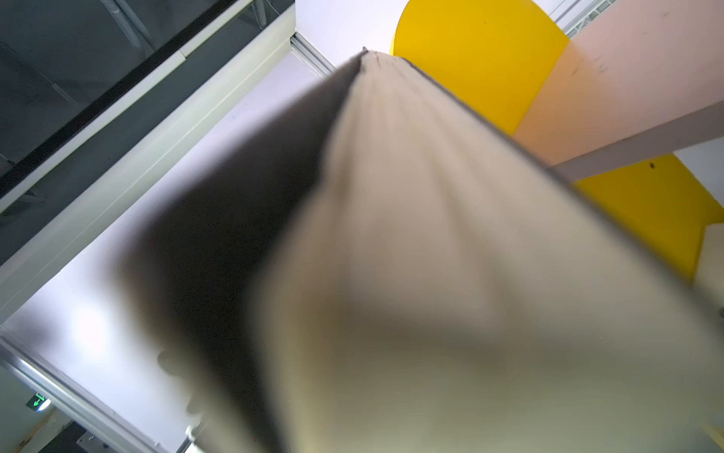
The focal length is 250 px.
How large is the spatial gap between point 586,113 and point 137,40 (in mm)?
2435

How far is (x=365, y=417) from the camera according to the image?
6.1 centimetres

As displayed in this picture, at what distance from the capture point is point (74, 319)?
60.6cm

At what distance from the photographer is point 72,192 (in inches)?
71.76

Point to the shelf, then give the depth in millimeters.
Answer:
(482, 59), 215 millimeters

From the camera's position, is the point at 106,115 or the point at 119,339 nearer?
the point at 119,339

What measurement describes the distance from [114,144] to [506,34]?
2619 millimetres

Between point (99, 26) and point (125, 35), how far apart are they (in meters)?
0.12

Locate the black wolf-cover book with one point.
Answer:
(411, 255)

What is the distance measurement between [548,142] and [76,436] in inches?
43.49

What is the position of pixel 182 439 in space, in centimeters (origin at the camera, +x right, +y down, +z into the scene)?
(-45.2, 51.0, 62.5)

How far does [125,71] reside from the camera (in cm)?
180.6

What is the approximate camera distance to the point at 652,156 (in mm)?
101

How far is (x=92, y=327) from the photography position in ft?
2.01

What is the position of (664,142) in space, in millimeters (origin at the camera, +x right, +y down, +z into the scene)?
(113, -27, 96)

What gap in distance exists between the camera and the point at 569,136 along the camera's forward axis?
0.451ft

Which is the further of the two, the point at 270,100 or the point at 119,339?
the point at 270,100

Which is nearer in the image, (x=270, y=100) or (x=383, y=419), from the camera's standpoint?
(x=383, y=419)

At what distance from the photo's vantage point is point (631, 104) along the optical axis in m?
0.11
